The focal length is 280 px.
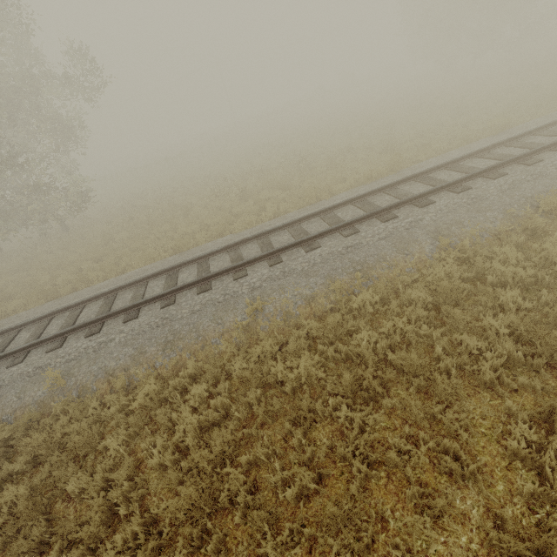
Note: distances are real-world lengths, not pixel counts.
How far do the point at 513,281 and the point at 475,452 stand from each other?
12.1 feet

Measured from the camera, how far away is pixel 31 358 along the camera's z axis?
7562mm

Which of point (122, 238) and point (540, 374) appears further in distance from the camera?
point (122, 238)

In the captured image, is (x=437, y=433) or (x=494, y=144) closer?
(x=437, y=433)

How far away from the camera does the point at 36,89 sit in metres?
15.5

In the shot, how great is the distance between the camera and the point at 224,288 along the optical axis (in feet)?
25.3

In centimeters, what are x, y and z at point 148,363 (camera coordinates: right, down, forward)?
(-305, 199, 652)

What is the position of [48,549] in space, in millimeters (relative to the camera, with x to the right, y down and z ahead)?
(-3574, 4209, 4324)

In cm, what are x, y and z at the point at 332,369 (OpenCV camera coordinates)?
(106, 179, 550)

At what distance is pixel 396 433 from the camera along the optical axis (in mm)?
4270

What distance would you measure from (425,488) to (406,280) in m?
4.07

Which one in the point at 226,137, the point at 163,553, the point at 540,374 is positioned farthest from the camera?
the point at 226,137

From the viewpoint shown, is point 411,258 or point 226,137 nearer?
point 411,258

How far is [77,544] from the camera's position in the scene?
3.94 metres

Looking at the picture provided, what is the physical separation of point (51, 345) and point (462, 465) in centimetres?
961

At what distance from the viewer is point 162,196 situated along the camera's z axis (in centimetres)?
2059

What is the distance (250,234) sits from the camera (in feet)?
33.6

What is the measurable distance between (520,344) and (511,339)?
0.13 metres

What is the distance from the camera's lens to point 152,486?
4.55 metres

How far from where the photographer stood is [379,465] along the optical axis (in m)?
4.01

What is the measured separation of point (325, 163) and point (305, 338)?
13.0 metres

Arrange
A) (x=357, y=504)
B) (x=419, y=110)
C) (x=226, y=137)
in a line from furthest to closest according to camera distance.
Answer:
(x=226, y=137) > (x=419, y=110) > (x=357, y=504)
